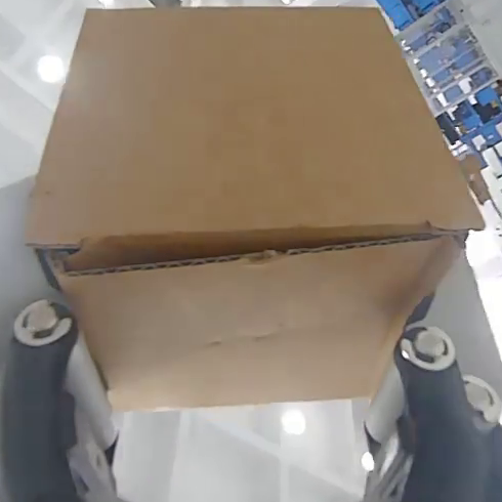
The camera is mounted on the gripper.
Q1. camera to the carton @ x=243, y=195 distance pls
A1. 9.0 cm

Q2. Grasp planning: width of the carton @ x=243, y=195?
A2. 8.2 cm

